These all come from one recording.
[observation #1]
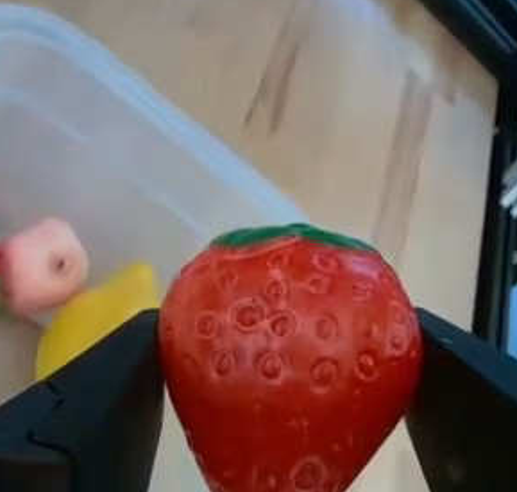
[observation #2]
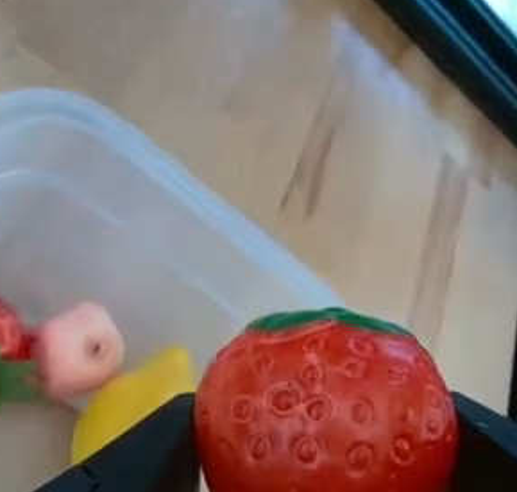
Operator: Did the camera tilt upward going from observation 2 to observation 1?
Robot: no
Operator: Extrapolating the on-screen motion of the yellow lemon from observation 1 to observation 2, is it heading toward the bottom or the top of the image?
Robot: the bottom
